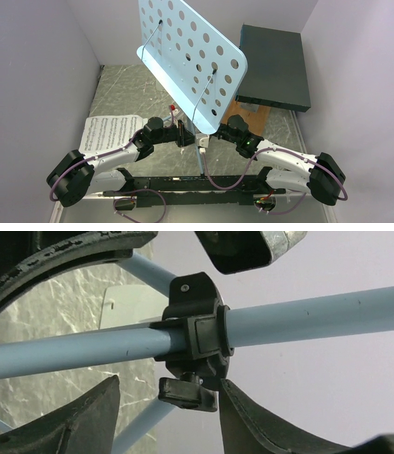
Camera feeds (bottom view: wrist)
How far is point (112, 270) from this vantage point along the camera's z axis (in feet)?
1.86

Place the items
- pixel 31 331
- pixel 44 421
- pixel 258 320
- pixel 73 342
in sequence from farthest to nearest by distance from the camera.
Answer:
pixel 31 331, pixel 258 320, pixel 73 342, pixel 44 421

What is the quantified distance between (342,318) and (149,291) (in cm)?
41.8

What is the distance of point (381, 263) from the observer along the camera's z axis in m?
0.65

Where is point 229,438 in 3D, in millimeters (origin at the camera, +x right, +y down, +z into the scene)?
(12, 36, 117)

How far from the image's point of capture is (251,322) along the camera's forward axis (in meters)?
0.14

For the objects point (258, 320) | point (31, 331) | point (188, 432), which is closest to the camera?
point (258, 320)

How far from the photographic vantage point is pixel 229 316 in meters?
0.14

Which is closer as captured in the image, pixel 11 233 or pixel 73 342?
pixel 11 233

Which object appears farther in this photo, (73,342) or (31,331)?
(31,331)

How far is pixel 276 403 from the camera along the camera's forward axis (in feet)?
2.06

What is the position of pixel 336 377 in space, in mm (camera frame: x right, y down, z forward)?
(271, 68, 611)

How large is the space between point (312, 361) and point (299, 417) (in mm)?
114

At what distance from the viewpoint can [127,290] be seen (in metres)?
0.53

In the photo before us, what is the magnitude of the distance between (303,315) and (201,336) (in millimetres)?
45

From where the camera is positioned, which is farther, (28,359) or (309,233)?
(309,233)

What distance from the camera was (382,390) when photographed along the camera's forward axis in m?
0.59

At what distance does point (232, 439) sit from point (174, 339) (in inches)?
1.84

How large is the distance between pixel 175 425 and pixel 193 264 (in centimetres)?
38.3

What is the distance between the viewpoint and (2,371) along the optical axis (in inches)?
4.18

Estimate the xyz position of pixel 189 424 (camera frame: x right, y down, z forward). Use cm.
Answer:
(-1.7, 17.8, 66.4)

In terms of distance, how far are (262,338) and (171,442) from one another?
574mm

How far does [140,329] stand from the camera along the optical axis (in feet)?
0.43
